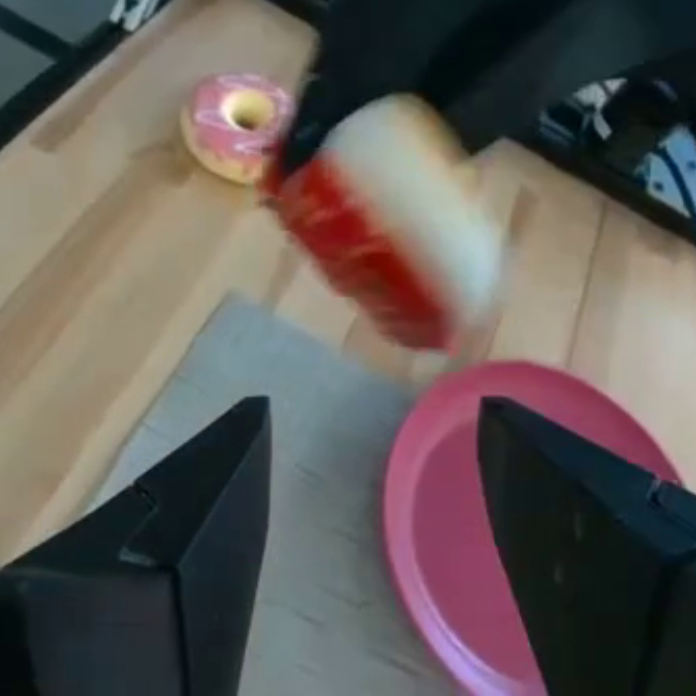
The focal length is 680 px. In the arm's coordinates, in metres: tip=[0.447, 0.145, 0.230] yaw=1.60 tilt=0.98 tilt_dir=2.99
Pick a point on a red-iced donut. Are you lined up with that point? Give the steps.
Red-iced donut: at (217, 144)
Going straight down, the gripper lands at: (209, 651)
Gap right in the picture ≈ -0.028 m
Gap up in the picture ≈ 0.278 m
Picture right, in the arm's axes = (cos(yaw), sin(yaw)) = (cos(1.60), sin(1.60)) = (-0.029, 1.000)
Picture up, in the arm's axes = (-sin(yaw), cos(yaw)) = (-1.000, -0.029)
Move = gap right · picture right + gap up · picture up = -0.028 · (-0.029, 1.000) + 0.278 · (-1.000, -0.029) = (-0.277, -0.036) m
Target = tip + move = (0.447, 0.145) + (-0.277, -0.036) = (0.170, 0.109) m
Length of the move = √((-0.277)² + (-0.036)²) = 0.279 m
Lined up (within 0.02 m)? 0.279 ≥ 0.02, so no
